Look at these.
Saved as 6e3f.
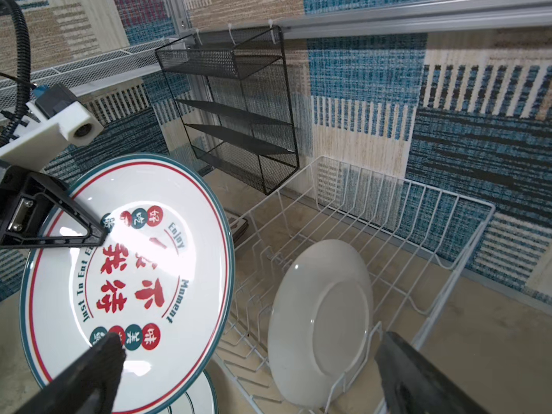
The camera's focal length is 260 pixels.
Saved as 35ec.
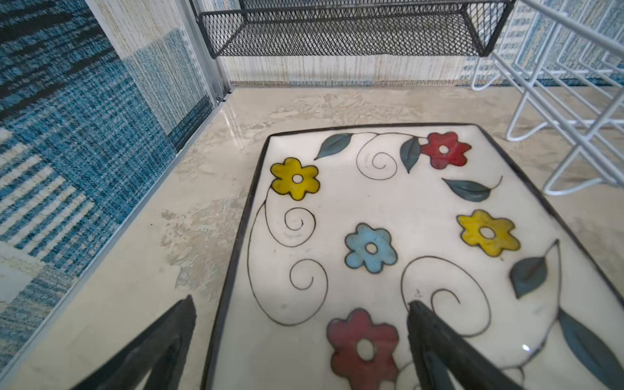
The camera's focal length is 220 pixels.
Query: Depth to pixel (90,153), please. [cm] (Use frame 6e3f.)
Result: roughly 67.1 cm
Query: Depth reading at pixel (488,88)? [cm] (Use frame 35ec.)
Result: roughly 32.1 cm
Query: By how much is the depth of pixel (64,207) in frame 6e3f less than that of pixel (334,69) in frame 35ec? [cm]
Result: 15.0 cm
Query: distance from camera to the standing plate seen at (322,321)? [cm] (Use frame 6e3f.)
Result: roughly 31.1 cm
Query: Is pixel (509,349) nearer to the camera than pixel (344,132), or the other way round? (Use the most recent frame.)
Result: pixel (509,349)
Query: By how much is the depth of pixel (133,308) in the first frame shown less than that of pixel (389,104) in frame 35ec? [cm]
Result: 10.4 cm
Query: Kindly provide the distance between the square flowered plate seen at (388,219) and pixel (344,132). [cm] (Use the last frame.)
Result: roughly 10.0 cm
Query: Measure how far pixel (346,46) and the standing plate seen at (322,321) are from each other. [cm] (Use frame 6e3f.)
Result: roughly 43.2 cm
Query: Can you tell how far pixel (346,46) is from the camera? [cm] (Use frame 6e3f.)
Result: roughly 47.7 cm
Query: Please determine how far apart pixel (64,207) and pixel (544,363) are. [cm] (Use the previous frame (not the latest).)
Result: roughly 60.3 cm
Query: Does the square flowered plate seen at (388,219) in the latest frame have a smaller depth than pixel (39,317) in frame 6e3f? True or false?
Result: true
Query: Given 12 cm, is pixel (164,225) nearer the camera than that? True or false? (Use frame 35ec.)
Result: false
